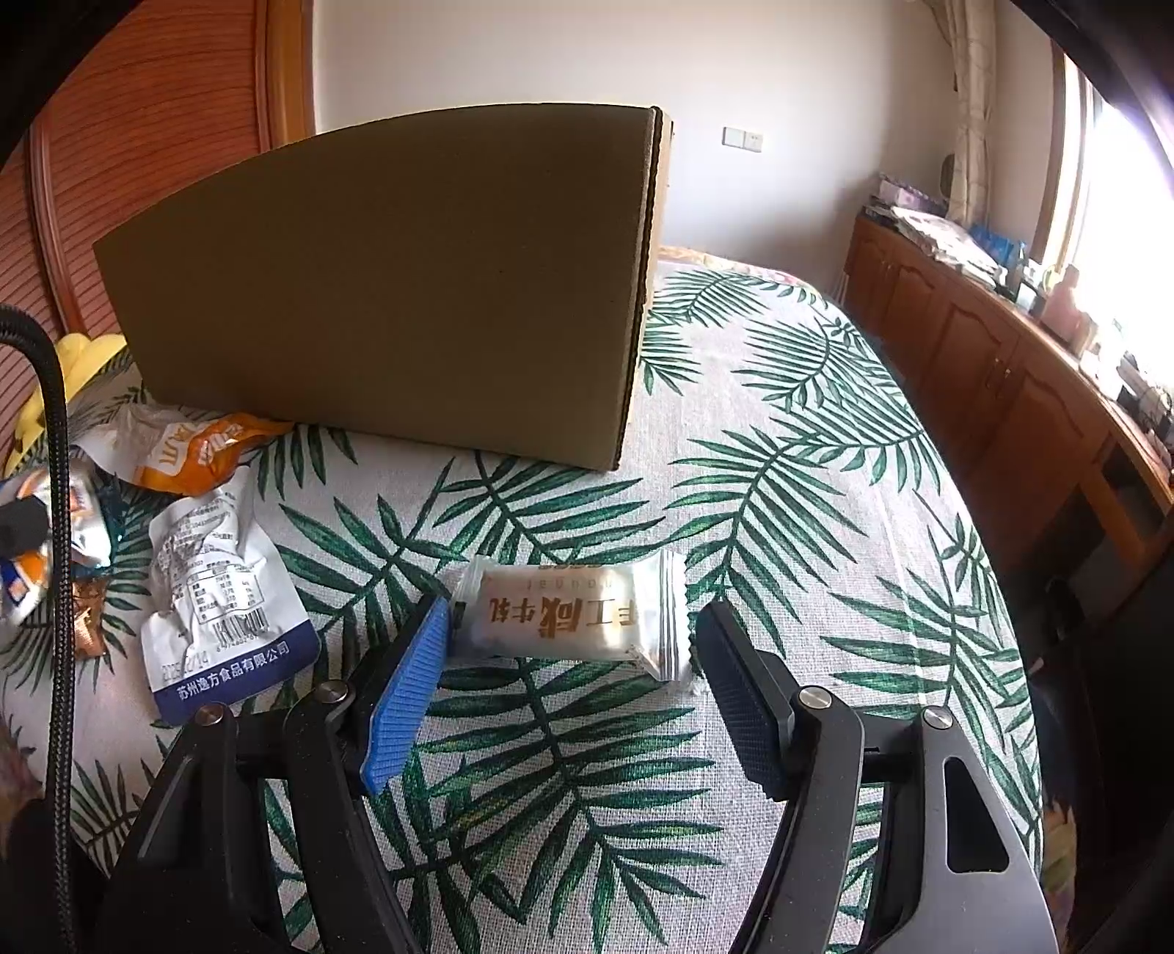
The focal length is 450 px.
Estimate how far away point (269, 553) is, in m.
0.123
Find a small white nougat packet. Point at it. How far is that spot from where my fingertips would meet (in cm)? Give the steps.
Where the fingertips would meet: at (578, 612), depth: about 12.9 cm
Small white nougat packet: at (625, 610), depth: about 9.8 cm
Ahead = object depth - fingertip depth = 9.8 - 12.9 = -3.1 cm
Right of the fingertips: about 1.0 cm
Down from the fingertips: about -0.9 cm
Distance = sqrt(ahead^2 + right^2 + down^2) = sqrt((-3.1)^2 + 1.0^2 + (-0.9)^2) = 3.4 cm
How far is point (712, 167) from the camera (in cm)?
148.1
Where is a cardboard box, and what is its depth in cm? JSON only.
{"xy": [446, 276], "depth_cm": 11.7}
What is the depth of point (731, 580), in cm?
13.5
